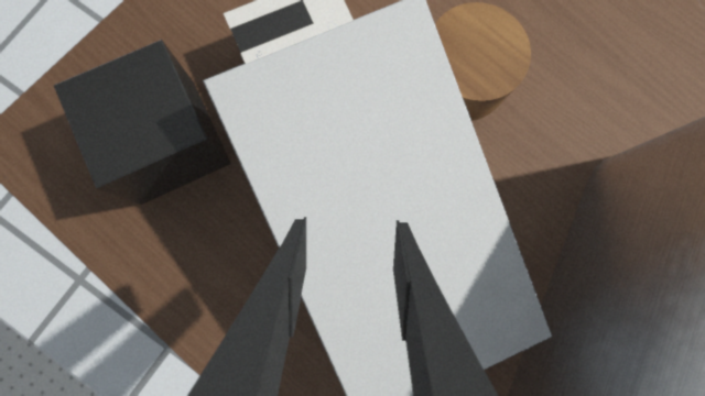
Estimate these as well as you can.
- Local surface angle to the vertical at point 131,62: 90°
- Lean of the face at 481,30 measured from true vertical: 90°
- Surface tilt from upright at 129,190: 0°
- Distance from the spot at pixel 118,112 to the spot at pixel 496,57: 7 inches
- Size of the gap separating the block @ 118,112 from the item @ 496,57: 4 inches
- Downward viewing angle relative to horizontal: 81°
